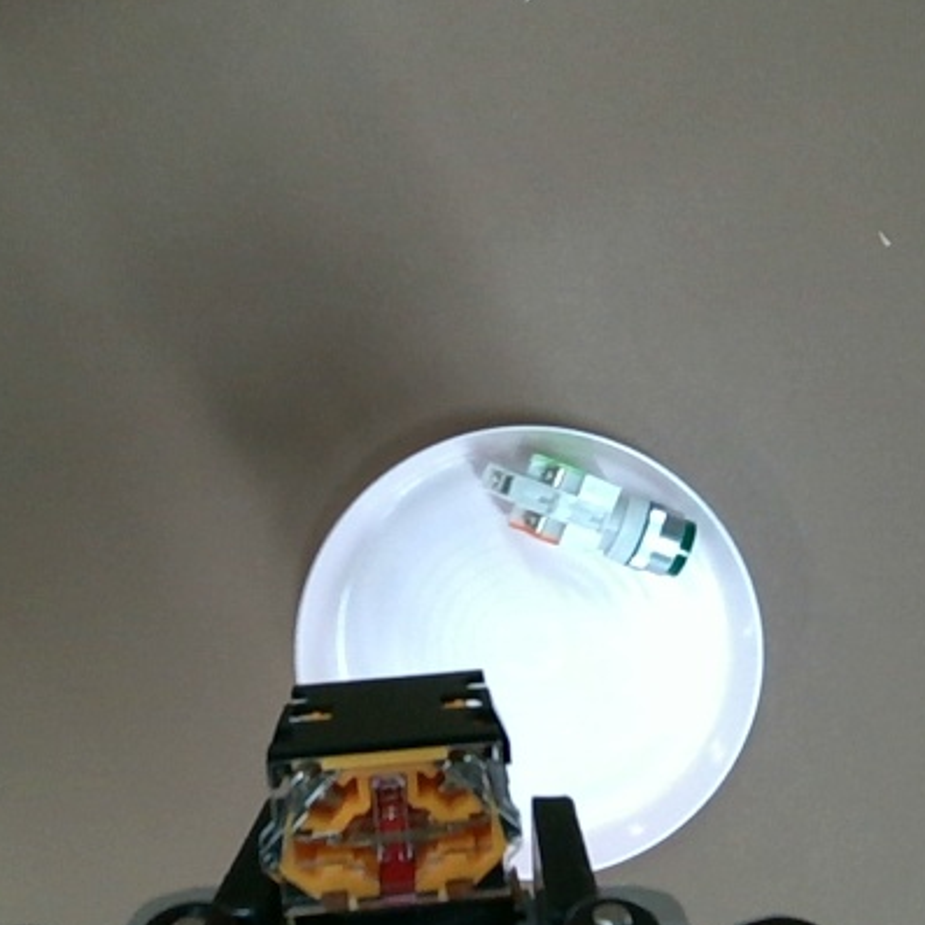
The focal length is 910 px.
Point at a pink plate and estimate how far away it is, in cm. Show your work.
Pixel: (660, 721)
Opposite edges: (357, 497), (745, 738)
Size in pixels = √((745 − 357)² + (738 − 497)²) = 457 px
True size ≈ 18.2 cm
Distance from the camera = focal length × true size / size in pixels = 910 × 18.2 / 457 = 36.2 cm
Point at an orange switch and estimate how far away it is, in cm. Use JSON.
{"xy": [392, 825], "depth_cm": 12.7}
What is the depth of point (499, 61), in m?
0.349
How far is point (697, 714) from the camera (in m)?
0.366
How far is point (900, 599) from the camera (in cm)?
36.6
